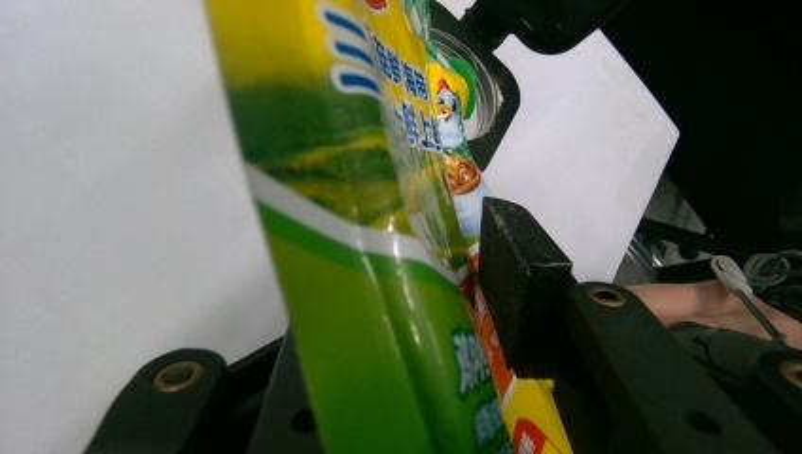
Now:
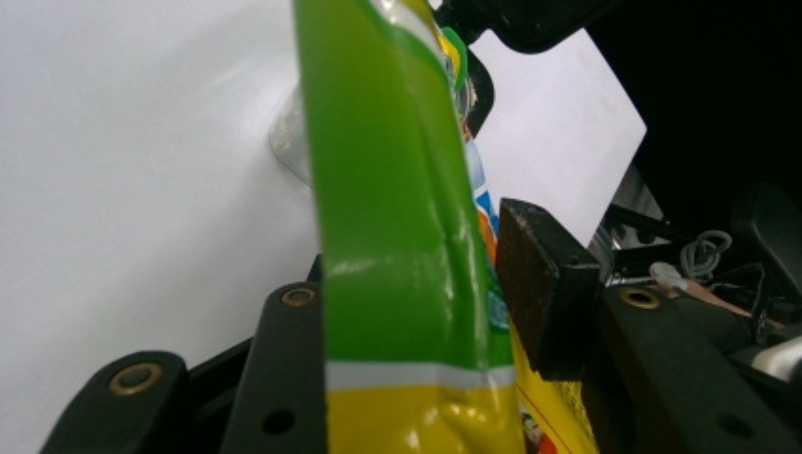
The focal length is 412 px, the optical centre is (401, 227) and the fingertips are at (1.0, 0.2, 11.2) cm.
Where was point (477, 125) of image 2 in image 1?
[501, 132]
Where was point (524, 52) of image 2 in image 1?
[548, 53]
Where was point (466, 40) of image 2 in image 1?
[488, 48]
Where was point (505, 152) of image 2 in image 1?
[533, 160]
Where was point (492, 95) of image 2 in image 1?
[518, 97]
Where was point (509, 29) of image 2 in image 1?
[531, 32]
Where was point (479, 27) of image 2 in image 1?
[501, 33]
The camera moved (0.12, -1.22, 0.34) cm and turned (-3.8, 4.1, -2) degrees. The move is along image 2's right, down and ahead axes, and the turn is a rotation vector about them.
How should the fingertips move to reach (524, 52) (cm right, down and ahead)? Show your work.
Match in image 1: (548, 53)
Lens distortion: small
Without the rotation = (548, 53) rotated by (3.8, -4.1, 2) degrees = (526, 29)
Shift in y = 29 - 52 = -23 px
Pixels from centre = 29 - 227 = -198 px
Depth = (focal length * move down - pixels from centre * move ahead) / shift = (412 * (-1.22) - (-198) * 0.34) / (-23) = (-502.64 - (-67.32)) / (-23) = -435.32 / (-23) = 18.9 cm
Right of the camera = (x - centre x) * depth / focal length = (524 - 401) * 18.9 / 412 = 5.6 cm
Down from the camera = (y - centre y) * depth / focal length = (52 - 227) * 18.9 / 412 = -8.0 cm
From the fingertips = (right, down, depth) - fingertips = (5.6, -8.0, 18.9) - (1.0, 0.2, 11.2) = (4.6, -8.2, 7.7) cm
Would the fingertips close on that exact spot? no
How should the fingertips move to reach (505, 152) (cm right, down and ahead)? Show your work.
Match in image 1: (533, 160)
Lens distortion: small
Without the rotation = (533, 160) rotated by (3.8, -4.1, 2) degrees = (505, 137)
Shift in y = 137 - 152 = -15 px
Pixels from centre = 137 - 227 = -90 px
Depth = (focal length * move down - pixels from centre * move ahead) / shift = (412 * (-1.22) - (-90) * 0.34) / (-15) = (-502.64 - (-30.6)) / (-15) = -472.04 / (-15) = 31.5 cm
Right of the camera = (x - centre x) * depth / focal length = (505 - 401) * 31.5 / 412 = 8.0 cm
Down from the camera = (y - centre y) * depth / focal length = (152 - 227) * 31.5 / 412 = -5.7 cm
From the fingertips = (right, down, depth) - fingertips = (8.0, -5.7, 31.5) - (1.0, 0.2, 11.2) = (7.0, -5.9, 20.3) cm
Would the fingertips close on that exact spot? no
